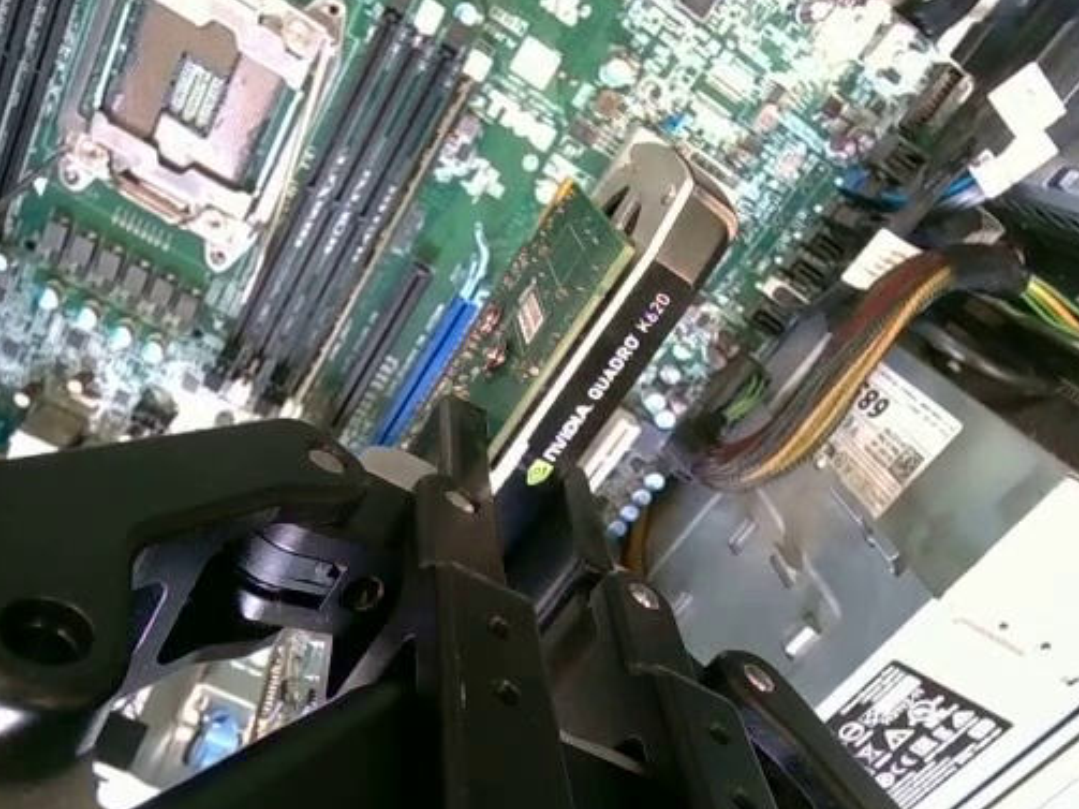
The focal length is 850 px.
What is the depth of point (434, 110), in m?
0.291
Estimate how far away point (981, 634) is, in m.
0.231
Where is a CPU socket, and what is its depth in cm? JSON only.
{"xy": [209, 86], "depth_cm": 28.5}
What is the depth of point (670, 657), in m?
0.113
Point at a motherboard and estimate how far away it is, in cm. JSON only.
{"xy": [161, 209], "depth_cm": 30.3}
